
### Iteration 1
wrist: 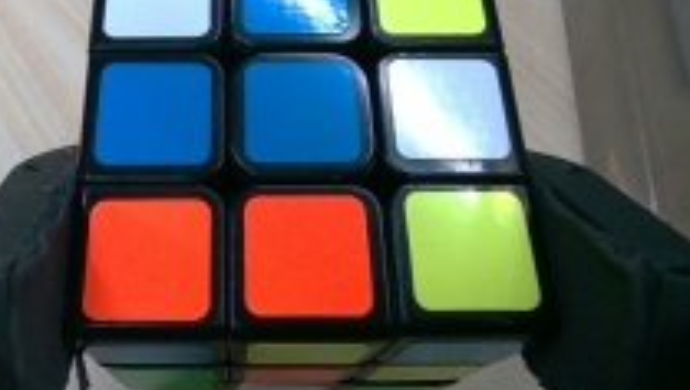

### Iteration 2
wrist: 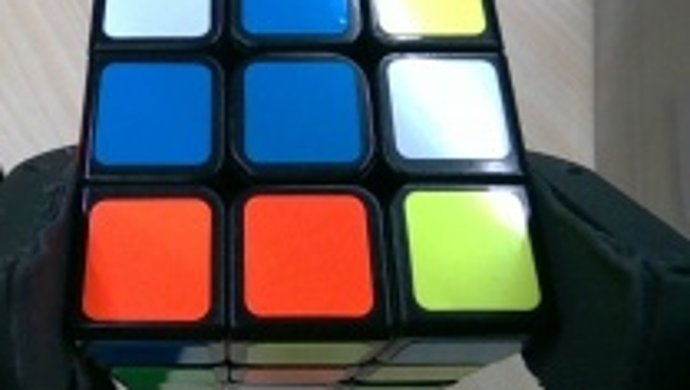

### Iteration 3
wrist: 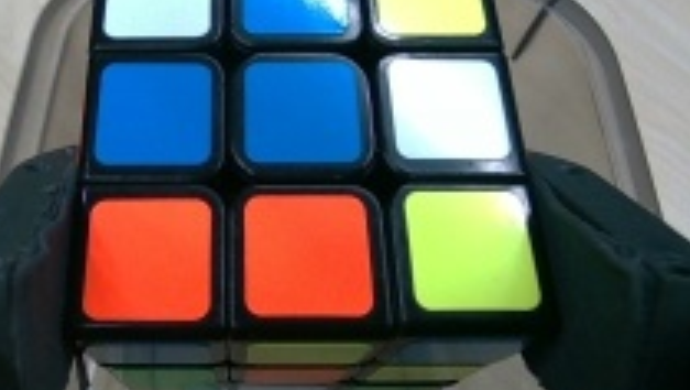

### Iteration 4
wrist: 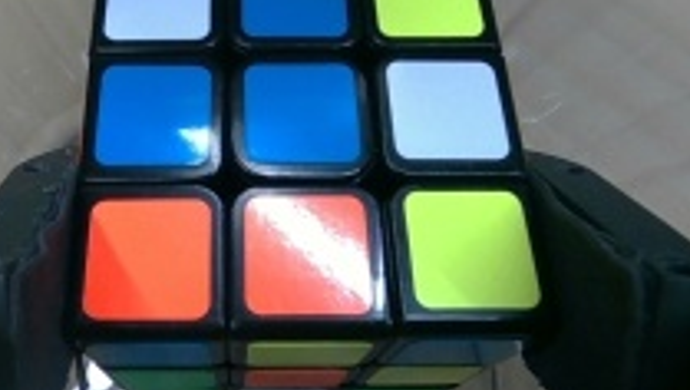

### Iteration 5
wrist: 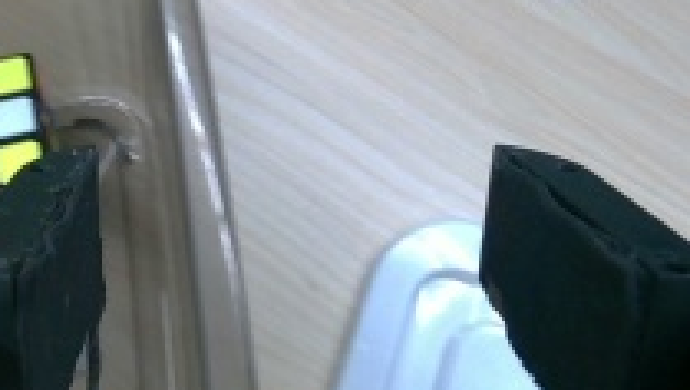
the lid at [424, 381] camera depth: 0.282 m.
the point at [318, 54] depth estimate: 0.338 m.
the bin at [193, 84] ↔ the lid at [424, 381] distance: 0.161 m.
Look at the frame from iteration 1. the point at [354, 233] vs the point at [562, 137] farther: The point at [562, 137].
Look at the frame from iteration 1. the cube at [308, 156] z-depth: 0.089 m.
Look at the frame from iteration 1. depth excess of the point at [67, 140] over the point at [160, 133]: 0.064 m.
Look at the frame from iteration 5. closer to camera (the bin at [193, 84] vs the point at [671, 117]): The bin at [193, 84].
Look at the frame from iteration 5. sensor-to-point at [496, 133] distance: 0.333 m.
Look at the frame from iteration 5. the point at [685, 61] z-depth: 0.365 m.
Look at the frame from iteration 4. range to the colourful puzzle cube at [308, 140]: 0.090 m.
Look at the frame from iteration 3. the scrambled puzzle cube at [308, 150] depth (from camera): 0.090 m.
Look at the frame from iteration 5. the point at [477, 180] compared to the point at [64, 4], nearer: The point at [64, 4].
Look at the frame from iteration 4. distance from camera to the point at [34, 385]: 0.070 m.
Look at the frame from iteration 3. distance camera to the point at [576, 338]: 0.084 m.
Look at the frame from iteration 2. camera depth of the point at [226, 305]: 0.080 m.
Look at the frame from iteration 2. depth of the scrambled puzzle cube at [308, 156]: 0.089 m.
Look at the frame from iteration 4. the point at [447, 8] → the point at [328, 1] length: 0.016 m.
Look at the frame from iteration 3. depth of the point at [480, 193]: 0.091 m.
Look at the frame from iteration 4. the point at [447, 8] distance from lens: 0.099 m.
